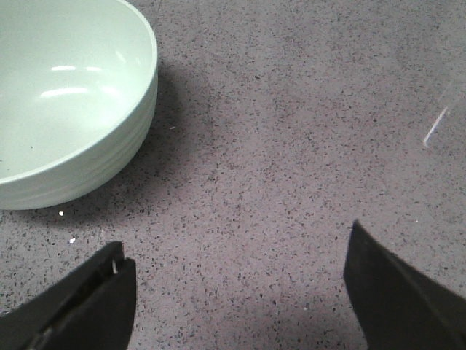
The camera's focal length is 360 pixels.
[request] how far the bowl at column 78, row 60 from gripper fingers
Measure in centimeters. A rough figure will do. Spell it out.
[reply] thirty centimetres
